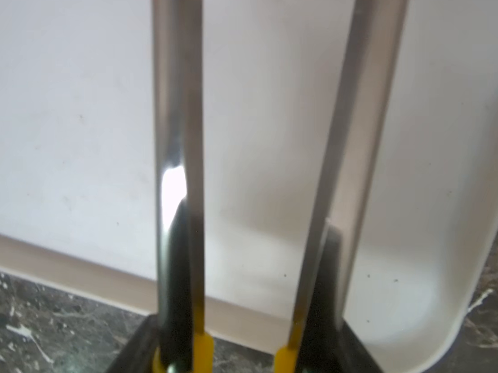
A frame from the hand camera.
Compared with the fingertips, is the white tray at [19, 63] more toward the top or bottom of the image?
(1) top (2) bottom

1

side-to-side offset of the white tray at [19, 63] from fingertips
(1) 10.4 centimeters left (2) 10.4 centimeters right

1

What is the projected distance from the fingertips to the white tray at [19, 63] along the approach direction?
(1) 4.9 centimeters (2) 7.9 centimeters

2

